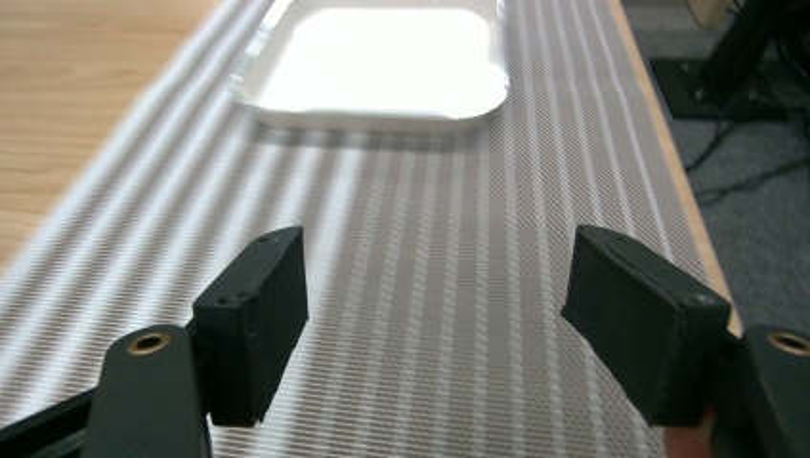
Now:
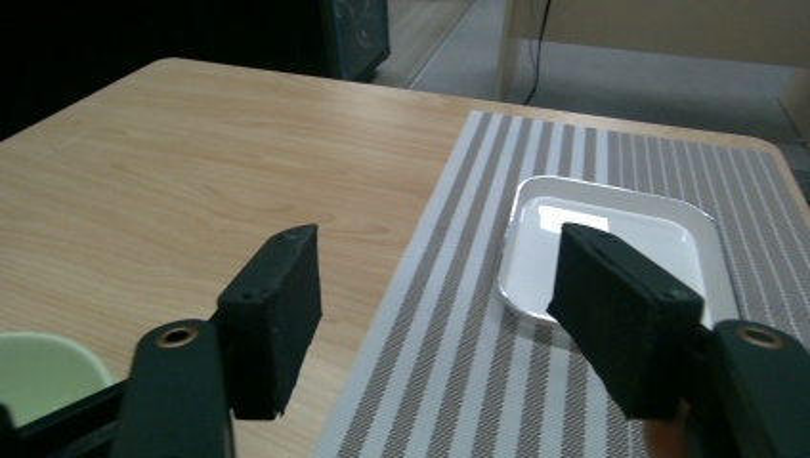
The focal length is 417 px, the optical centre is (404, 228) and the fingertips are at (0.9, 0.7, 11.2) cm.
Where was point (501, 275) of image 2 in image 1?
[253, 88]
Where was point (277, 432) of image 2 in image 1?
out of view
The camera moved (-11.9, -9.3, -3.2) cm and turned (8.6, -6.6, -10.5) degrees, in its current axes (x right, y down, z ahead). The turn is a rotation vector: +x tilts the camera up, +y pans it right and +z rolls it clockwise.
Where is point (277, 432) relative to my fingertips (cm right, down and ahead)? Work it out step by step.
In image 1: out of view, so can't triangulate
Depth by eye ≈ 23.4 cm
Right of the camera ≈ -7.1 cm
Down from the camera ≈ 11.6 cm
Offset = (right, down, depth) − fingertips = (-7.1, 11.6, 23.4) − (0.9, 0.7, 11.2) = (-8.0, 10.9, 12.2) cm
Is that point where the fingertips would close? no
